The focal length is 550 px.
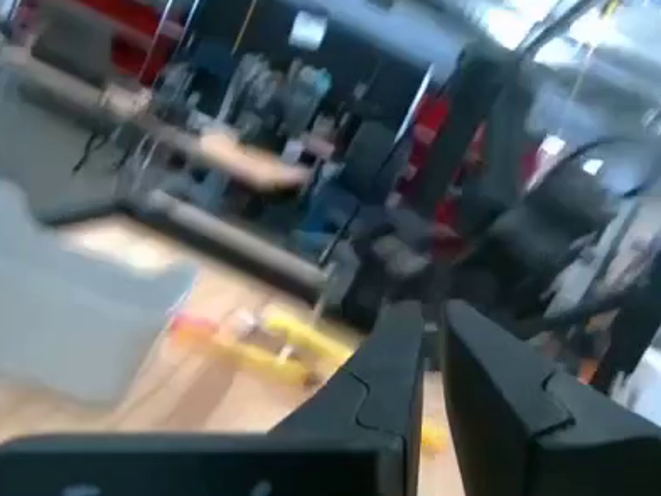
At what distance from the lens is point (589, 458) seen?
4.7cm

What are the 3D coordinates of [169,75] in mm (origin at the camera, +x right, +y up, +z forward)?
(-1097, 1192, 3846)

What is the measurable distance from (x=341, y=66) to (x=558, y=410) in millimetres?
4039

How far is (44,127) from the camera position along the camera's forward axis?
3673mm

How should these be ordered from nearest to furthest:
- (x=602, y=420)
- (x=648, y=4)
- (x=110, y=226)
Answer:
(x=602, y=420) < (x=110, y=226) < (x=648, y=4)

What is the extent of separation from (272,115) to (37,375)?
99.90 inches

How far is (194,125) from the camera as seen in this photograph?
2282 millimetres

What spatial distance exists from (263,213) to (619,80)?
2.671 m

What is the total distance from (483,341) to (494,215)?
0.479 m

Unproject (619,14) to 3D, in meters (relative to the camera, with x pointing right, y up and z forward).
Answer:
(2.001, 1.620, 3.540)

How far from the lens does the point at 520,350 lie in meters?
0.079

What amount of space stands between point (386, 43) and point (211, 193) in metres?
2.101

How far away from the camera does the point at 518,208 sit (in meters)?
0.514

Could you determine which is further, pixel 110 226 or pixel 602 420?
pixel 110 226

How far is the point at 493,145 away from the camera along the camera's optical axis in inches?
22.70

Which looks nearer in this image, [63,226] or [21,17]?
[63,226]

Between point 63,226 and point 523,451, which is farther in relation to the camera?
point 63,226

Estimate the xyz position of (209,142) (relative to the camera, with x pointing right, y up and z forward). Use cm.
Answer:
(-47.2, 42.0, 221.5)

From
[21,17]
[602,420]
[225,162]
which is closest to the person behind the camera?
[602,420]

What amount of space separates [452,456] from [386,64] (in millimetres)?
3649

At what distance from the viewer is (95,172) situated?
2664mm

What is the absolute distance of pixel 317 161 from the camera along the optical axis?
2.931m

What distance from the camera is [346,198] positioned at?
3019 mm
